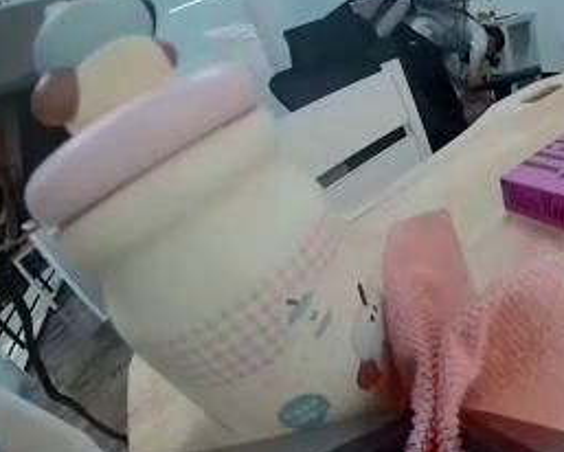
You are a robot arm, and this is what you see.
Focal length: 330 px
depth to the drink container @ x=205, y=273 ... 0.077 metres
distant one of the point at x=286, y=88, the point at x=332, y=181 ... The point at x=286, y=88
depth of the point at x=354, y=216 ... 0.358 metres
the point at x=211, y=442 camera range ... 0.205 metres
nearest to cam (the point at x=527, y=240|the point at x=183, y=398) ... The point at x=527, y=240
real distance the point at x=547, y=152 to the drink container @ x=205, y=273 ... 0.284 metres
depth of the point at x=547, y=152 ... 0.216 metres
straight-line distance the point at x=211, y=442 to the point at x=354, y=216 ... 0.249 metres
